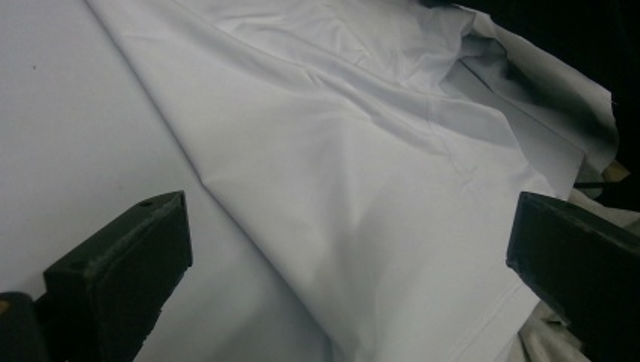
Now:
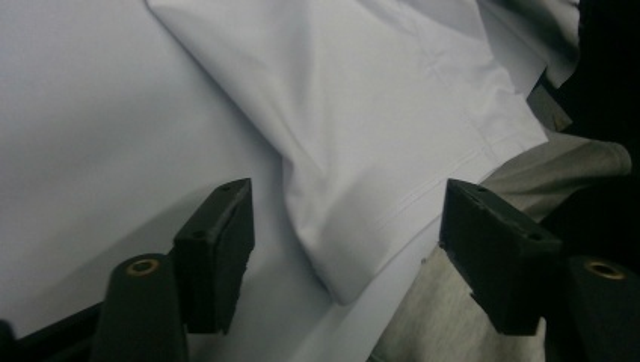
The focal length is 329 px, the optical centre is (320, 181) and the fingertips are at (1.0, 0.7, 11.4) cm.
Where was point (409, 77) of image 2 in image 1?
[446, 203]
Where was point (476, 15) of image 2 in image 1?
[505, 126]
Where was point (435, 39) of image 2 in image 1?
[468, 156]
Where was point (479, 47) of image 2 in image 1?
[512, 156]
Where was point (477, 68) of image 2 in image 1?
[513, 178]
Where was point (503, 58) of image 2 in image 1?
[539, 157]
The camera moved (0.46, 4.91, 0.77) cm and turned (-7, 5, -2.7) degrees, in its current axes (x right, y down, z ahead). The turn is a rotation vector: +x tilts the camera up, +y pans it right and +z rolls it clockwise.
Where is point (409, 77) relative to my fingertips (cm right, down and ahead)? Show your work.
Match in image 1: (446, 203)
Lens distortion: small
Corrected for the turn = (446, 203) rotated by (7, -5, 2.7) degrees = (414, 168)
Shift in y = 168 - 77 = 91 px
Pixels from centre = 168 - 181 = -13 px
Depth = (focal length * move down - pixels from centre * move ahead) / shift = (329 * 4.91 - (-13) * 0.77) / 91 = (1615.39 - (-10.01)) / 91 = 1625.4 / 91 = 17.9 cm
Right of the camera = (x - centre x) * depth / focal length = (409 - 320) * 17.9 / 329 = 4.8 cm
Down from the camera = (y - centre y) * depth / focal length = (77 - 181) * 17.9 / 329 = -5.7 cm
Offset = (right, down, depth) - fingertips = (4.8, -5.7, 17.9) - (1.0, 0.7, 11.4) = (3.8, -6.4, 6.5) cm
Between the fingers? no
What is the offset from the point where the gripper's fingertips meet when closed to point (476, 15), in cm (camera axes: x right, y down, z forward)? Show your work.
Match in image 1: (505, 126)
Lens distortion: small
Corrected for the turn = (505, 126) rotated by (7, -5, 2.7) degrees = (476, 95)
Shift in y = 95 - 15 = 80 px
Pixels from centre = 95 - 181 = -86 px
Depth = (focal length * move down - pixels from centre * move ahead) / shift = (329 * 4.91 - (-86) * 0.77) / 80 = (1615.39 - (-66.22)) / 80 = 1681.61 / 80 = 21.0 cm
Right of the camera = (x - centre x) * depth / focal length = (476 - 320) * 21.0 / 329 = 10.0 cm
Down from the camera = (y - centre y) * depth / focal length = (15 - 181) * 21.0 / 329 = -10.6 cm
Offset = (right, down, depth) - fingertips = (10.0, -10.6, 21.0) - (1.0, 0.7, 11.4) = (9.0, -11.3, 9.6) cm
Between the fingers? no
